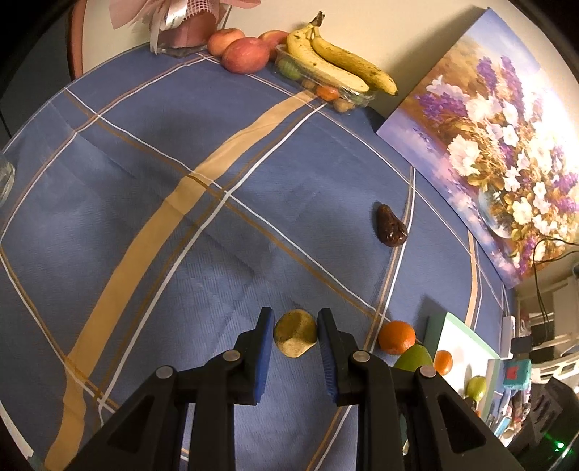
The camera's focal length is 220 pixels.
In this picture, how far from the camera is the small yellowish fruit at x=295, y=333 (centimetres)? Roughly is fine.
11 centimetres.

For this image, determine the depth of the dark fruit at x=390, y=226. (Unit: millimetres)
About 230 millimetres from the camera.

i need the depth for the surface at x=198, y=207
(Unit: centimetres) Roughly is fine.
Approximately 18 centimetres.

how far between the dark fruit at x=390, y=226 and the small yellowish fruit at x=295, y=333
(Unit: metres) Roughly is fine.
About 0.18 metres, straight-line.

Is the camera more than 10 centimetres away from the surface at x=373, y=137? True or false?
true

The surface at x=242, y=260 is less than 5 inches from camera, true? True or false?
false

